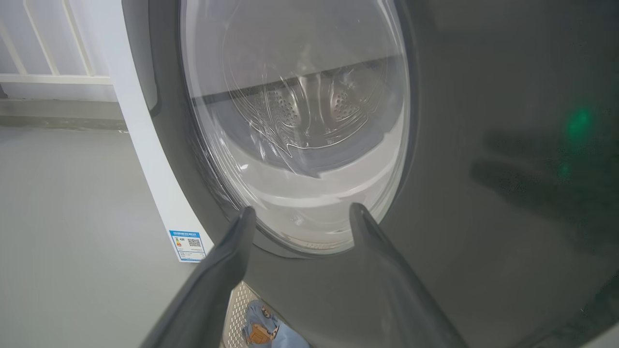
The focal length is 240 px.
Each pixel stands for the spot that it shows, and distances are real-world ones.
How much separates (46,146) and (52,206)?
0.496 m

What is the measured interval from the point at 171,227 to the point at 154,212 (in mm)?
281

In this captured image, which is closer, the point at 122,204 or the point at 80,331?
the point at 80,331

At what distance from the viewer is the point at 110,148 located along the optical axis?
103.5cm

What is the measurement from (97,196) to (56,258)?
251 millimetres

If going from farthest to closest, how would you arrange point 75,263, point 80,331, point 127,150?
point 127,150 > point 75,263 > point 80,331

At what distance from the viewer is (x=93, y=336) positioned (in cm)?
44.3

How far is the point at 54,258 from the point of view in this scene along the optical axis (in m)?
0.573

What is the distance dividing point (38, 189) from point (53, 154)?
25.7cm

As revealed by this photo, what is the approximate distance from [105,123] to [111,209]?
620 millimetres

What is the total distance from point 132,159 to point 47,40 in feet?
2.065

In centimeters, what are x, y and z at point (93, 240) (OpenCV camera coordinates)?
(-58.2, 19.3, 63.0)

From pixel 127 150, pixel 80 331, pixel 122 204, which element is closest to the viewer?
pixel 80 331

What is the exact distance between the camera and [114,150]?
102.5 cm

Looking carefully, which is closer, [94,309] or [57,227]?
[94,309]

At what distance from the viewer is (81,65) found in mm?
1004

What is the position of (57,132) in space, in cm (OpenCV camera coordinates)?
(-121.3, -17.8, 110.7)

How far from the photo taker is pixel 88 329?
45.2 cm

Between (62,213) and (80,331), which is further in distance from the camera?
(62,213)

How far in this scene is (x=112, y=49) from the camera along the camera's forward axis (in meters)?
0.322

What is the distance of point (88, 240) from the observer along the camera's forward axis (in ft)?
2.053

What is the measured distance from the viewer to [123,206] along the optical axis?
745 millimetres

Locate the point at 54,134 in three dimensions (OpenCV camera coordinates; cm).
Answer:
(-120.7, -16.6, 108.9)
